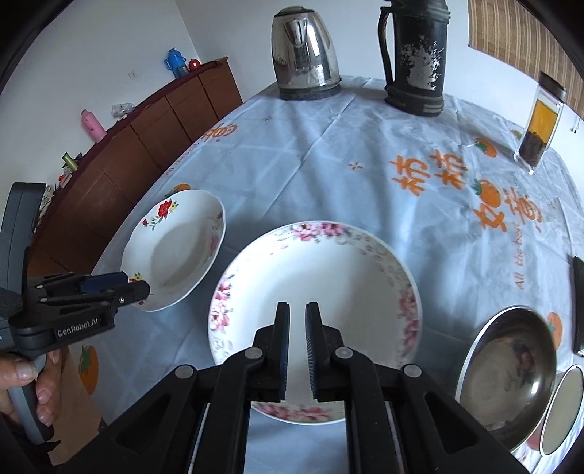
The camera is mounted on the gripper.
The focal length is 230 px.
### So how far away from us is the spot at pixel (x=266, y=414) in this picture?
13.4 cm

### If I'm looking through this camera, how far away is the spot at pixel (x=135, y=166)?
142.3 cm

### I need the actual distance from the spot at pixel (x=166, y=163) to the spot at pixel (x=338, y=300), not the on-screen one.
209.3 cm

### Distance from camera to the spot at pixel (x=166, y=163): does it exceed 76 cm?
Yep

